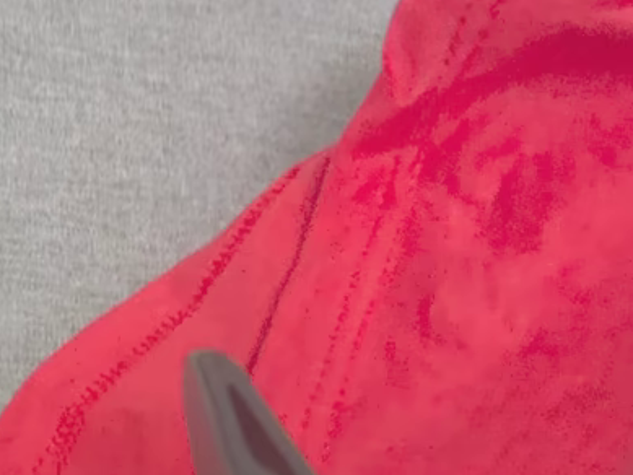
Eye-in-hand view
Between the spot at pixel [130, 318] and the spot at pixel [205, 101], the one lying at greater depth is the spot at pixel [205, 101].
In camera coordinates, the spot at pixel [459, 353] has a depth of 18.1 centimetres.
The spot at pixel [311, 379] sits 17.6 centimetres from the camera.
